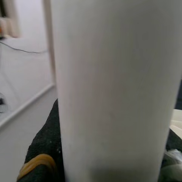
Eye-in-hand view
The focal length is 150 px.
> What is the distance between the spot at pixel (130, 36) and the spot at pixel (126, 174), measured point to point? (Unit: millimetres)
Just about 56 mm.
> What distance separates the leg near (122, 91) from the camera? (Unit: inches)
About 2 in.
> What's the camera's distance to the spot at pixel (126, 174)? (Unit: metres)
The camera is 0.07 m from the spot at pixel (126, 174).
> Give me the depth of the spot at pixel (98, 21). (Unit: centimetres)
About 5 cm.
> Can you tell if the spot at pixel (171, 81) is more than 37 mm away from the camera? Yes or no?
yes
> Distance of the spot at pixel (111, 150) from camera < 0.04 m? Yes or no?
no
